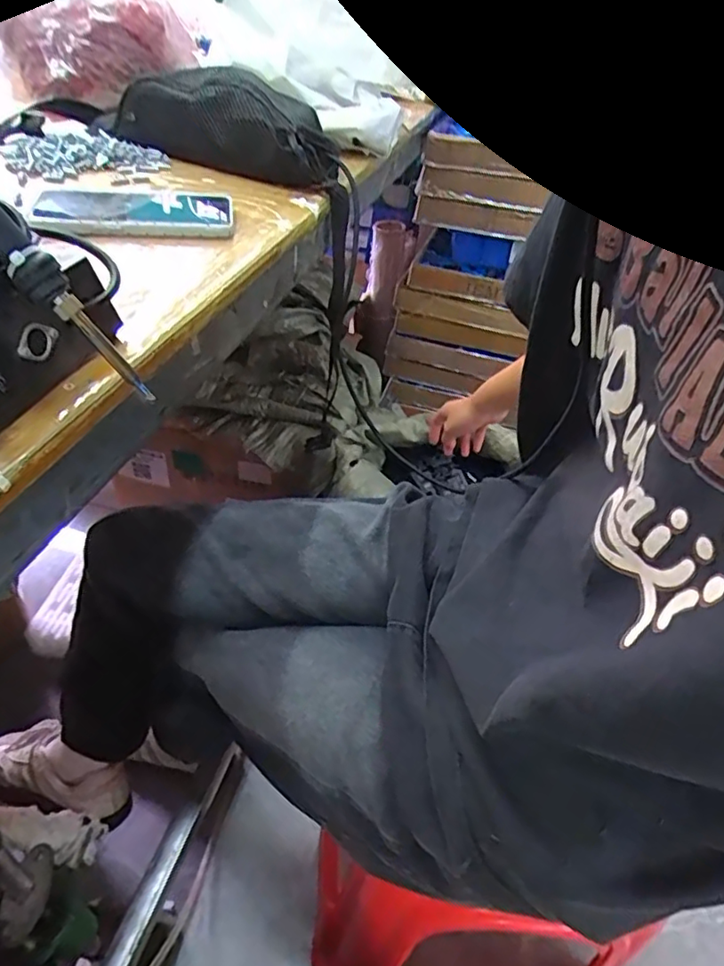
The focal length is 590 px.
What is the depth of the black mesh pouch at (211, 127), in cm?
66.1
